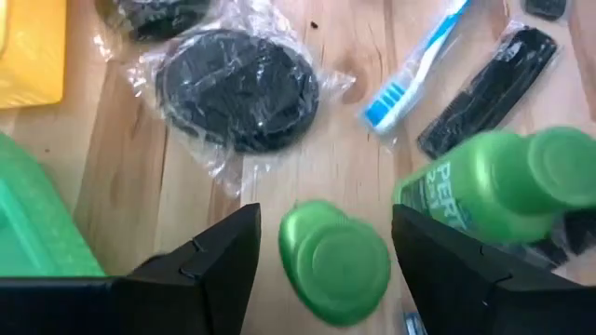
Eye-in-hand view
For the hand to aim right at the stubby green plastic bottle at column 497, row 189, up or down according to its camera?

up

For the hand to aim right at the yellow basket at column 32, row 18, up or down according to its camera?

up

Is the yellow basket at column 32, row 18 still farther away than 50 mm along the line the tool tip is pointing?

yes

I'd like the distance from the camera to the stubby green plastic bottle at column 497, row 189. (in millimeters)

91 mm

